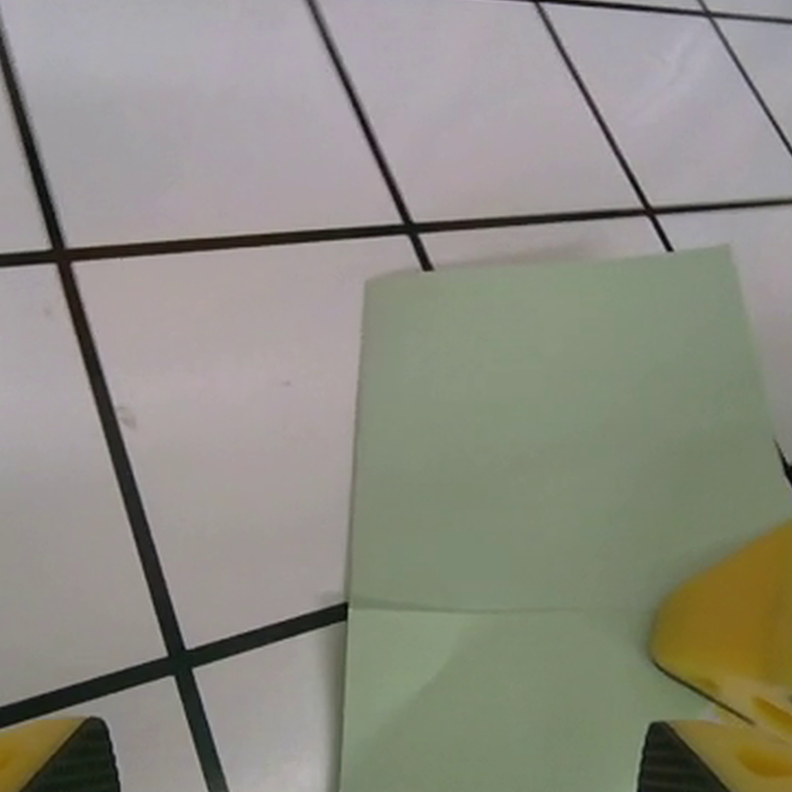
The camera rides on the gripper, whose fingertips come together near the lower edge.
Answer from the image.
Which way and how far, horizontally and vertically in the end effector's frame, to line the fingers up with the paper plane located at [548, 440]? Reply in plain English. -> It's 5 centimeters to the right and 3 centimeters down.
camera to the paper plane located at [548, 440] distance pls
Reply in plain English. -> The depth is 24 centimeters.
